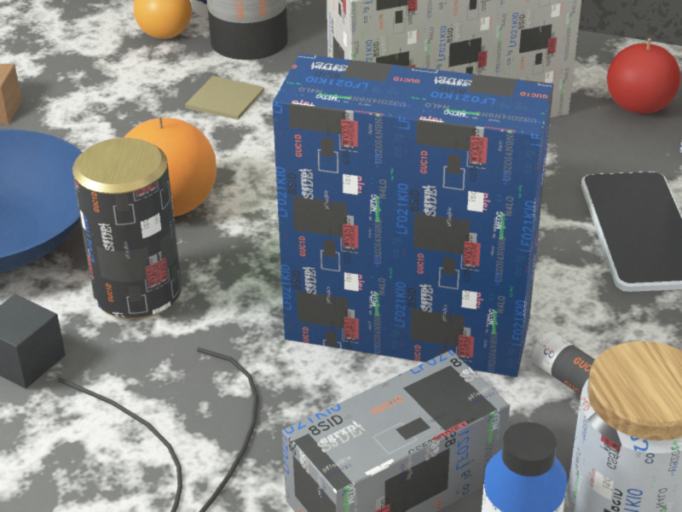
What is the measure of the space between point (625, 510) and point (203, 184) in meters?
0.433

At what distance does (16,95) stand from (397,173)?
49.7 centimetres

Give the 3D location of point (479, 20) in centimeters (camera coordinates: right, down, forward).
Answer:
(11.4, -19.5, 109.1)

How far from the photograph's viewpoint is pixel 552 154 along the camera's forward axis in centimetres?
113.6

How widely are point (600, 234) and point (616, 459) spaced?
0.311 metres

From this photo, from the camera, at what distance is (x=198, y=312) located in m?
0.980

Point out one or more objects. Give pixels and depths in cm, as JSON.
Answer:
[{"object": "block", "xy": [28, 340], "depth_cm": 90.2}, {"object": "can", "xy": [128, 227], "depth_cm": 91.7}]

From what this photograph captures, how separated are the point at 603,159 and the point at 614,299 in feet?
0.607

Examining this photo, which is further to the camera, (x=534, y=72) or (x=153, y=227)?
(x=534, y=72)

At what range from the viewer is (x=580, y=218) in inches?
41.90

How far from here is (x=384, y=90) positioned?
83.7 centimetres

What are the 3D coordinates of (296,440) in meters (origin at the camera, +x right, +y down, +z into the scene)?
(-0.027, 0.110, 0.788)

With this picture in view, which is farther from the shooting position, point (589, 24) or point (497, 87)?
point (589, 24)

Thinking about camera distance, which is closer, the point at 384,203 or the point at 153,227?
the point at 384,203

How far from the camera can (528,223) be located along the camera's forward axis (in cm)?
83.7

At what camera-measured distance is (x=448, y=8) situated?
42.30 inches

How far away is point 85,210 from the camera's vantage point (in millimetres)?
920

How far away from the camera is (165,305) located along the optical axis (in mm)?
975
